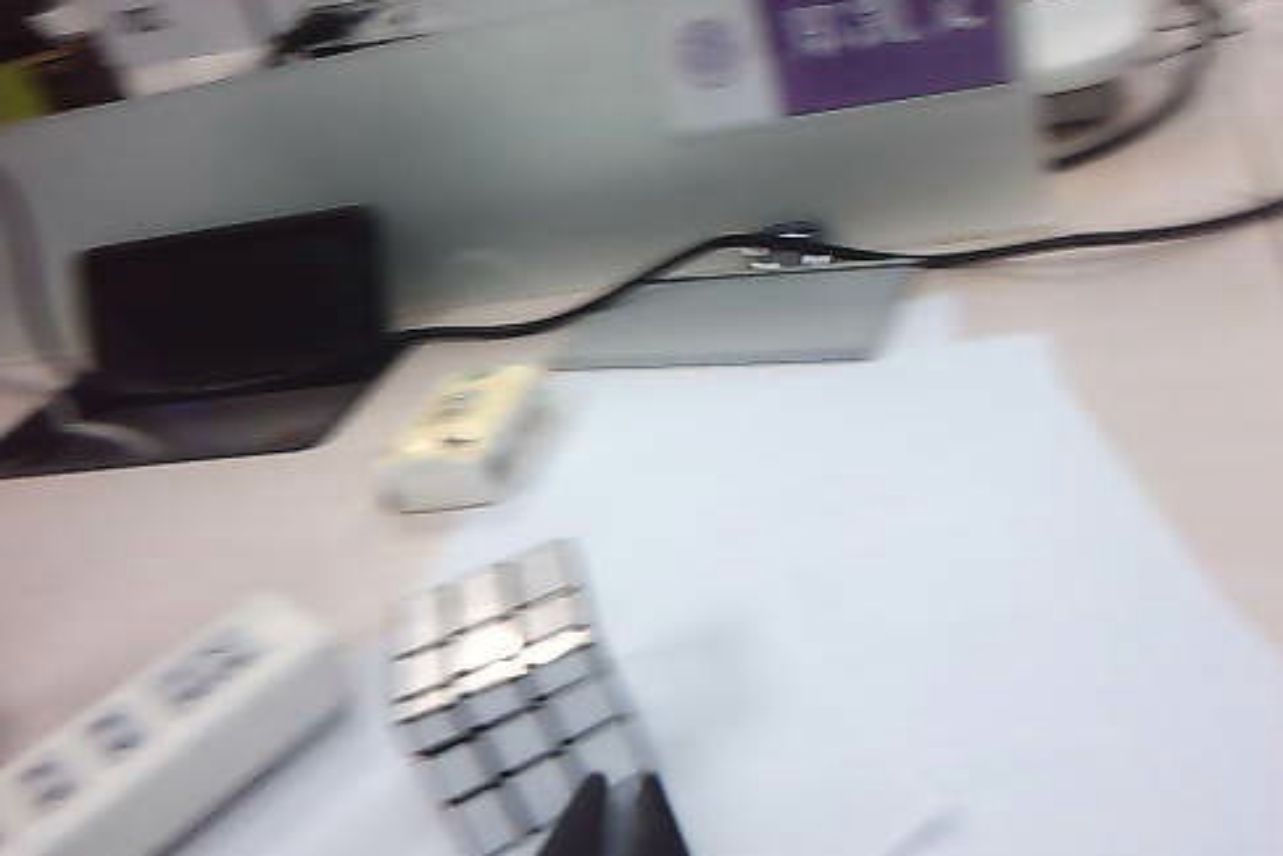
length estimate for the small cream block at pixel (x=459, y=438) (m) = 0.086
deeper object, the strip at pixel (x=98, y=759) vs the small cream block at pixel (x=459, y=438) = small cream block
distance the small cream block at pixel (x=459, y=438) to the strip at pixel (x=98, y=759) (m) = 0.190
